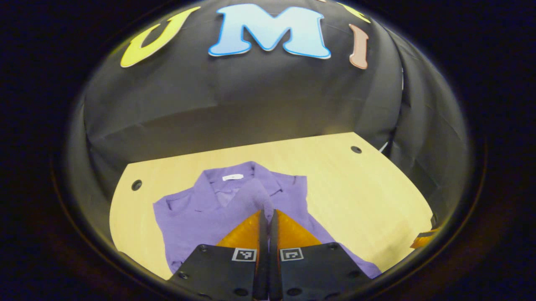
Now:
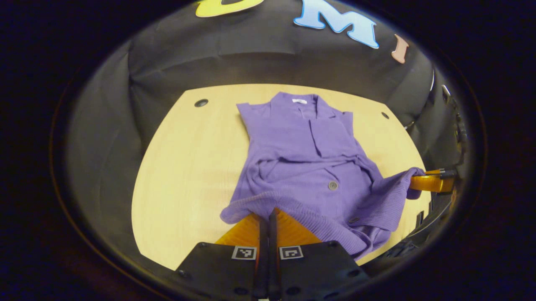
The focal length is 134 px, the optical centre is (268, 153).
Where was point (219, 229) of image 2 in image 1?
out of view
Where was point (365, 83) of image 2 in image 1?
[325, 116]
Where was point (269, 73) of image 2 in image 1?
[197, 137]
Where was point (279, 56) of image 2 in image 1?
[200, 113]
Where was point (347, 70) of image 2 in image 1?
[295, 106]
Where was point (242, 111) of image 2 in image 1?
[154, 211]
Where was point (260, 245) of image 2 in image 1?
on the gripper
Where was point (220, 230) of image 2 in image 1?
out of view
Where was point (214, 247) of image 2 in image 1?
on the gripper
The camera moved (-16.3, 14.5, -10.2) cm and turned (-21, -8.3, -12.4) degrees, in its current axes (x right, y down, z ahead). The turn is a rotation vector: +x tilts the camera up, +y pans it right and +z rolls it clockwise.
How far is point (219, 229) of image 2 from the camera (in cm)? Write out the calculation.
Same point in image 1: out of view, so can't triangulate
Estimated depth ≈ 21.4 cm
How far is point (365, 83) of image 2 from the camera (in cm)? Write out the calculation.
Same point in image 1: (325, 116)
Lens distortion: too large to triangulate
Estimated depth ≈ 45.8 cm
